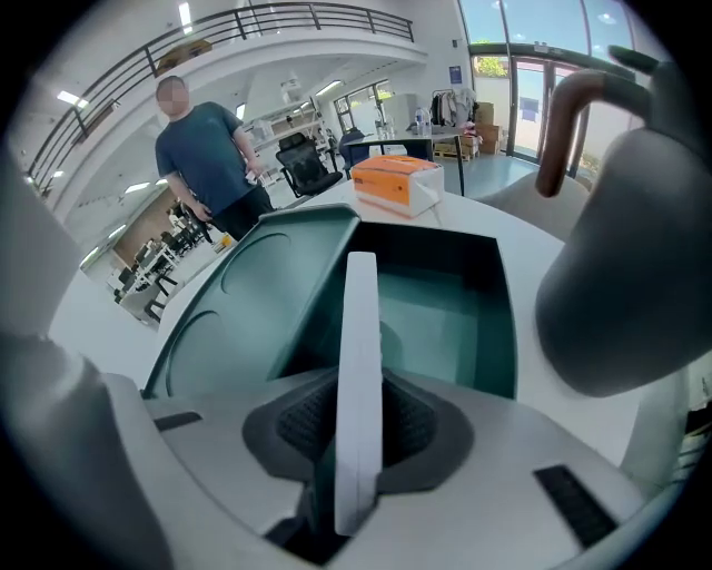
Estimate how far from the lens pixel (463, 313) is. (in cm) Answer: 13.9 centimeters.
Determine whether pixel (460, 343) is positioned at a distance of less than 7.6 centimeters from the camera. Yes or no? Answer: No.
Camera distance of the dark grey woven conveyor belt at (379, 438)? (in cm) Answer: This photo doesn't show any dark grey woven conveyor belt.
Does this frame include the open dark green container? Yes or no? Answer: Yes.
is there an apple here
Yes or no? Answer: No.
